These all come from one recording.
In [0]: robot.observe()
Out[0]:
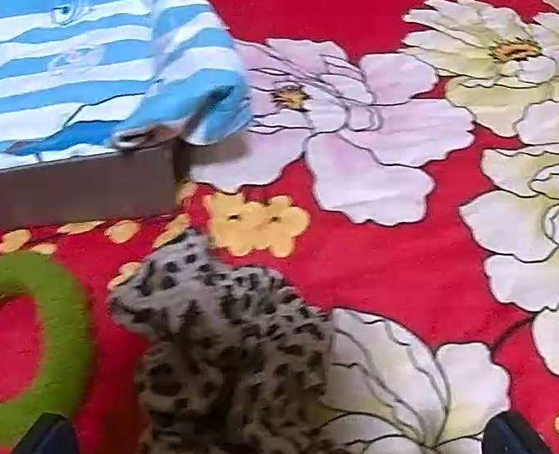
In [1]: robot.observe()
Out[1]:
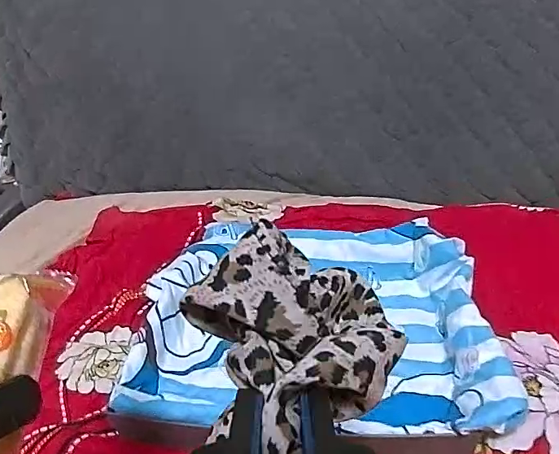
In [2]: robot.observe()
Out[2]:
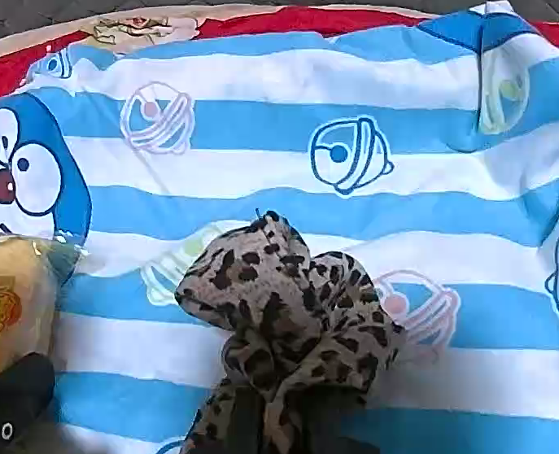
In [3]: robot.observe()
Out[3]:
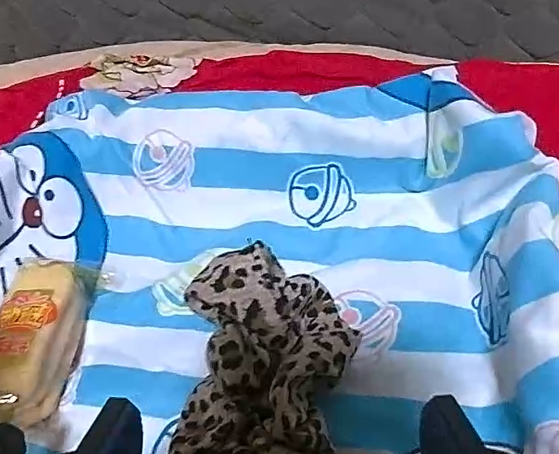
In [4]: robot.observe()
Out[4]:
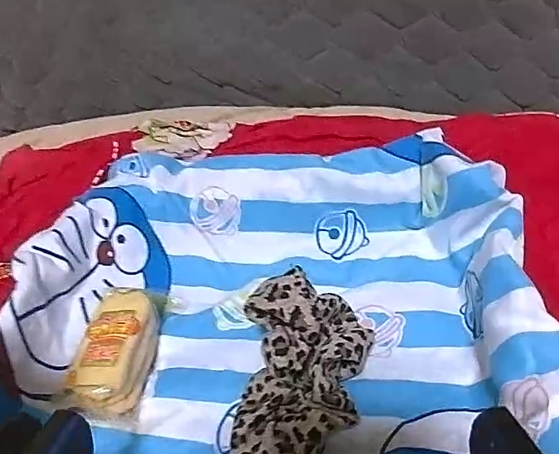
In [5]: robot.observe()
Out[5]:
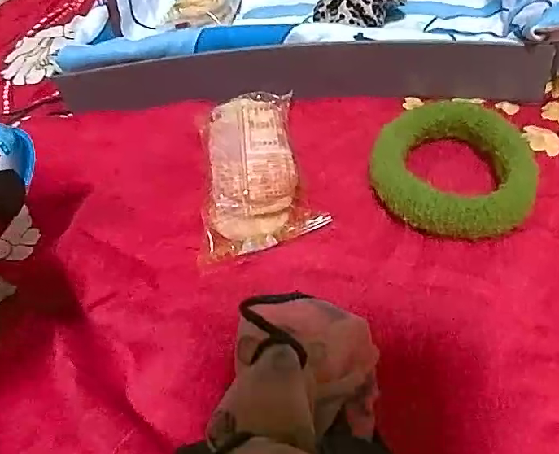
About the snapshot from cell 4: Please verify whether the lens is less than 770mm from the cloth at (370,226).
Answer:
Yes
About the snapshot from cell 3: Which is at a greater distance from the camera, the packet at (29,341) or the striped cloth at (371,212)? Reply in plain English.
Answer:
Checking the packet at (29,341) against the striped cloth at (371,212), the farther from the camera turns out to be the striped cloth.
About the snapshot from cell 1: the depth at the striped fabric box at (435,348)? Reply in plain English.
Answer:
As far as I can tell, the striped fabric box at (435,348) is 436mm from the camera.
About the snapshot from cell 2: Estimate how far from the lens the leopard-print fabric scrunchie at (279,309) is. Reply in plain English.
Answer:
The leopard-print fabric scrunchie at (279,309) has a depth from the camera of 111mm.
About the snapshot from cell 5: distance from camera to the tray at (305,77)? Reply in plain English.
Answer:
The tray at (305,77) is at a depth of 269mm.
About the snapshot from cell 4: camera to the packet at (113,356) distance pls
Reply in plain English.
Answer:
Along the camera's viewing axis, the packet at (113,356) is 258mm out.
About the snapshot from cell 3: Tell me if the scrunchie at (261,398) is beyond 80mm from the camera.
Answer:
Yes
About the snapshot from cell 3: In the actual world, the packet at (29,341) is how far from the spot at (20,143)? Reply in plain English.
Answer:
distance from the packet at (29,341) to the spot at (20,143) is roughly 147mm
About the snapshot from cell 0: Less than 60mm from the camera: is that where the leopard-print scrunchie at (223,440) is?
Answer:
No
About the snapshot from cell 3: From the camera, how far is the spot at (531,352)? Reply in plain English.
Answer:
From the lens, the spot at (531,352) is about 149mm away.
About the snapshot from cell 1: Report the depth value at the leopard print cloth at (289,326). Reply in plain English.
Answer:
The leopard print cloth at (289,326) has a depth from the camera of 126mm.
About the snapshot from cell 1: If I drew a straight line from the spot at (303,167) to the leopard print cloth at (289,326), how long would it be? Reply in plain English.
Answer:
A string stretched from the spot at (303,167) to the leopard print cloth at (289,326) would measure 653mm.
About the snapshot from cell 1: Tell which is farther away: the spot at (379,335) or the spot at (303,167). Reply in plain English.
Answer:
Between the spot at (379,335) and the spot at (303,167), the greater distance from the camera belongs to the spot at (303,167).
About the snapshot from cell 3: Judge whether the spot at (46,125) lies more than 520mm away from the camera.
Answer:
No
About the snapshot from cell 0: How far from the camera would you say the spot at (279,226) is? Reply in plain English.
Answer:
The range from the camera to the spot at (279,226) is 195mm.
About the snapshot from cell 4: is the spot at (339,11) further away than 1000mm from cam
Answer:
No
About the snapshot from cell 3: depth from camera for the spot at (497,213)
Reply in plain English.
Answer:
The spot at (497,213) appears at a camera distance of 207mm.
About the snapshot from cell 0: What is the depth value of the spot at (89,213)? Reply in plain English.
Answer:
The depth of the spot at (89,213) is 212mm.
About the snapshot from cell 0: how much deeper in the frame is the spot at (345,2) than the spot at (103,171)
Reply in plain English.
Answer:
From the viewpoint, the spot at (345,2) is farther than the spot at (103,171) by approximately 144mm.
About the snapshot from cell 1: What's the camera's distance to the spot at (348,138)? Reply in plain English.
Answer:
The range from the camera to the spot at (348,138) is 734mm.
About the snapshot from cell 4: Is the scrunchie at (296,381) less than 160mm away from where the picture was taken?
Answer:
No
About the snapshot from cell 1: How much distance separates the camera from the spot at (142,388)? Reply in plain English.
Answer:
The z-distance from the camera to the spot at (142,388) is 424mm.
